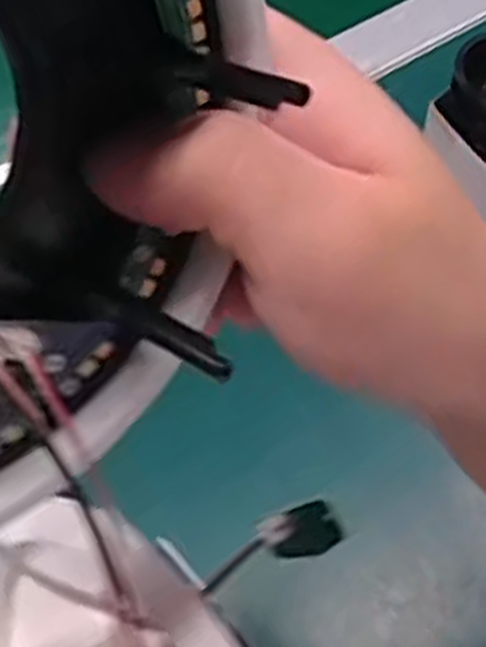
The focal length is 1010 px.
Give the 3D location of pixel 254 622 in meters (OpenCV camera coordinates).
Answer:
(0.005, 0.121, 0.423)

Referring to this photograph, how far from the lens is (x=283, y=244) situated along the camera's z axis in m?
0.181

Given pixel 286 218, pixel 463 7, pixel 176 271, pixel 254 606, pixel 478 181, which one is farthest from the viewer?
pixel 463 7

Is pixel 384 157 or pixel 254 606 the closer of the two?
pixel 384 157

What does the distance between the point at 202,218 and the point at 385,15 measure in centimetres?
70.7

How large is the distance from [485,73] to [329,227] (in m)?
0.332

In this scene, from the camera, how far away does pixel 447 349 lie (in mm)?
199

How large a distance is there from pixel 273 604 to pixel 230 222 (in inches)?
10.87

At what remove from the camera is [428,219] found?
189 mm

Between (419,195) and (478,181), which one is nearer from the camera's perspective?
(419,195)

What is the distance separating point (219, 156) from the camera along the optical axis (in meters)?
0.178

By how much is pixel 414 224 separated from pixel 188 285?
0.157 ft

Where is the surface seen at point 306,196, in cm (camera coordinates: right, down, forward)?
(1.1, -2.3, 17.8)

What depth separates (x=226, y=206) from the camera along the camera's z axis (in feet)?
0.591

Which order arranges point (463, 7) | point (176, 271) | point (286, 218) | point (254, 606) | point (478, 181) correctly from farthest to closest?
point (463, 7) → point (478, 181) → point (254, 606) → point (176, 271) → point (286, 218)

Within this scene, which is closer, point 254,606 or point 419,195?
point 419,195

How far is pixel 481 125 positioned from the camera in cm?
46.2

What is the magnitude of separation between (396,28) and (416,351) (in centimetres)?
69.0

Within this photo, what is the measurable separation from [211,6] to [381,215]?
50 mm

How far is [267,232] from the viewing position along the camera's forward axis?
181mm

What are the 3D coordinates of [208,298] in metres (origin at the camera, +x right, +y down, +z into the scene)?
(-0.007, -0.005, 0.205)

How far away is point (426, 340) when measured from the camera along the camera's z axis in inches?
7.72

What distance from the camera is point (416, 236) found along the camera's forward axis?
187mm
